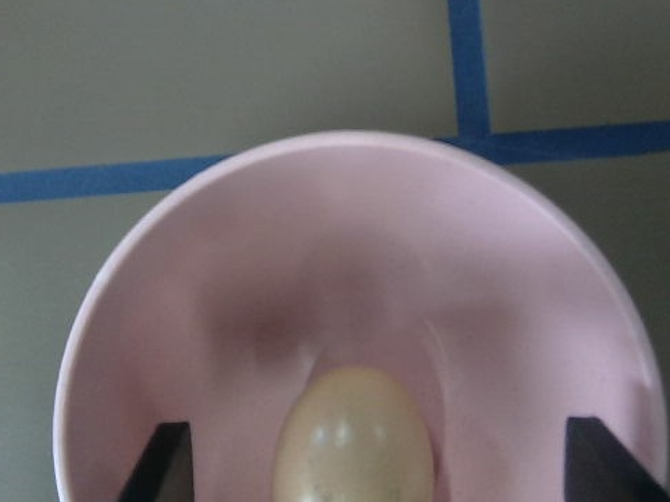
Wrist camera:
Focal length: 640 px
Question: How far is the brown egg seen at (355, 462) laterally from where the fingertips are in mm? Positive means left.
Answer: 4

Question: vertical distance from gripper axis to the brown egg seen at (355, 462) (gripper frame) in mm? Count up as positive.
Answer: -8

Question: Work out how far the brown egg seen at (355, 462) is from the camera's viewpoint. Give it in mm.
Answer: 165

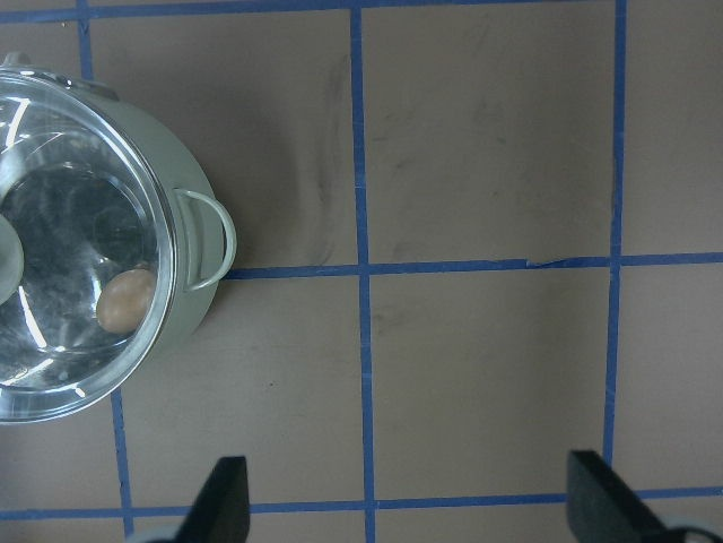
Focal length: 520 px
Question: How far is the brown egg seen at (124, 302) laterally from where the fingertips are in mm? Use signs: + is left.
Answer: 206

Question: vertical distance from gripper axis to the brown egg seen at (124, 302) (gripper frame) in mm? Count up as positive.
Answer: 9

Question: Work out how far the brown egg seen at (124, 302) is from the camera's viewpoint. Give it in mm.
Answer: 421

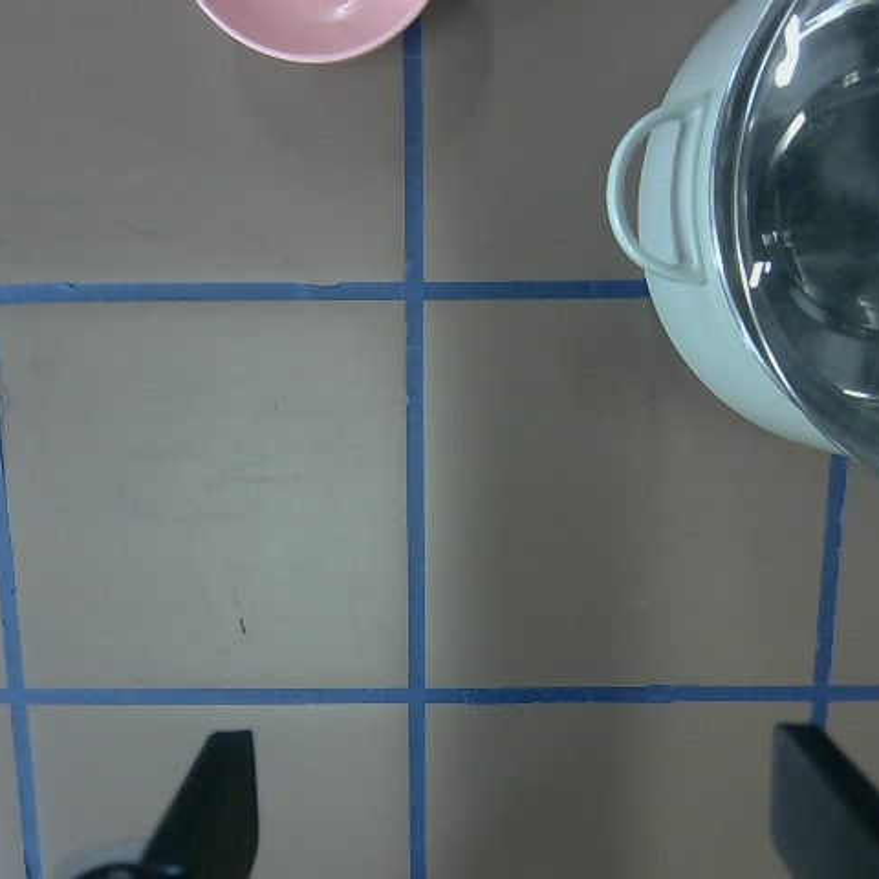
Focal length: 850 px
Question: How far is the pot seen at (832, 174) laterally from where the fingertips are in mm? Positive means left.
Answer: -179

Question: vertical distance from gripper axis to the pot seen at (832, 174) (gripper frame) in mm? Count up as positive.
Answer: 161

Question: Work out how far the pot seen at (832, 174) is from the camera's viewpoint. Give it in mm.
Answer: 413

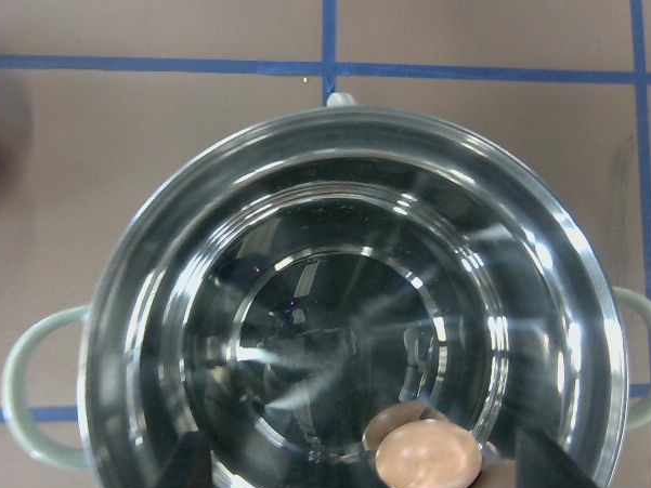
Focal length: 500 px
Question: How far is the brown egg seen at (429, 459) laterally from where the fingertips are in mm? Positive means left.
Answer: -45

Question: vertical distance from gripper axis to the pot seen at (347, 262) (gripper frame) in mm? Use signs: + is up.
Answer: 41

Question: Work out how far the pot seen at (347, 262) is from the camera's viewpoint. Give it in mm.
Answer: 304

